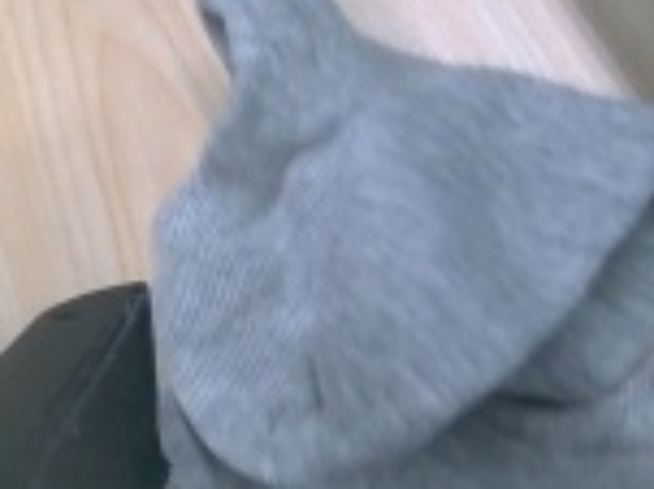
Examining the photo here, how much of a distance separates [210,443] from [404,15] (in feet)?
0.318

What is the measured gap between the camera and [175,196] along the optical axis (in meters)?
0.166

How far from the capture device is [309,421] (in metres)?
0.140

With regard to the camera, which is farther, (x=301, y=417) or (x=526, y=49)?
(x=526, y=49)

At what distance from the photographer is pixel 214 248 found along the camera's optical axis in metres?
0.158

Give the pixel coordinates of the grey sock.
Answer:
[417,266]

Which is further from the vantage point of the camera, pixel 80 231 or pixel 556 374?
pixel 80 231

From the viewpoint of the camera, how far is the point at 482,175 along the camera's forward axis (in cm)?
14.6

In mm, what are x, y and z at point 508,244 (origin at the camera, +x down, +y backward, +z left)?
(0, -140, -27)

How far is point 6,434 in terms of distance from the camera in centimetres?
7.2

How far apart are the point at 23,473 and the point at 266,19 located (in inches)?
4.18

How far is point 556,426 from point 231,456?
2.00 inches

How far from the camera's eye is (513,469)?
145 millimetres

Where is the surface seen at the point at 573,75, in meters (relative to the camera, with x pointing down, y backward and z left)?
(-0.032, -0.180, -0.048)

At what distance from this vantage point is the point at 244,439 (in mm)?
142

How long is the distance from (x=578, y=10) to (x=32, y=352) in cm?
13.7

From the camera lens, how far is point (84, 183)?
0.618 ft
